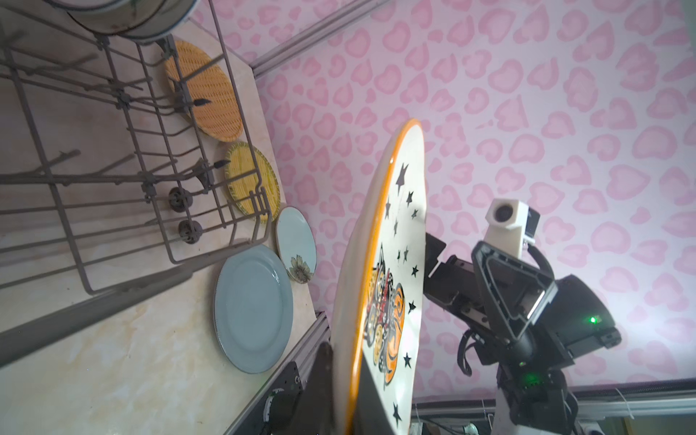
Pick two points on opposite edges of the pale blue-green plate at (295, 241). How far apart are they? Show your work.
True size ~ 19.8 cm
Edges: (286, 207), (305, 283)
Size in pixels = sqrt((305 - 286)**2 + (283 - 207)**2) = 78 px
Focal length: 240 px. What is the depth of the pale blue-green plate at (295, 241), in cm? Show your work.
Distance = focal length * true size / size in pixels = 240 * 19.8 / 78 = 60.9 cm
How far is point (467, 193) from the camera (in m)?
0.622
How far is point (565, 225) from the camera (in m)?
0.569
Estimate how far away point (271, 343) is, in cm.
48.7
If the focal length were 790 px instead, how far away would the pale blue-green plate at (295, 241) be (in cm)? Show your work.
Distance = focal length * true size / size in pixels = 790 * 19.8 / 78 = 200.5 cm
